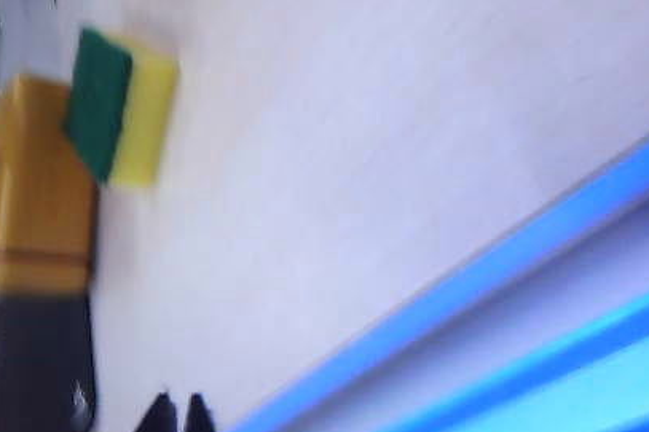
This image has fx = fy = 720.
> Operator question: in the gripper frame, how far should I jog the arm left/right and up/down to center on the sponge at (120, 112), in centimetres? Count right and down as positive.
[-6.1, 11.0]
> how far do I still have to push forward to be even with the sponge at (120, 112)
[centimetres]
25.9
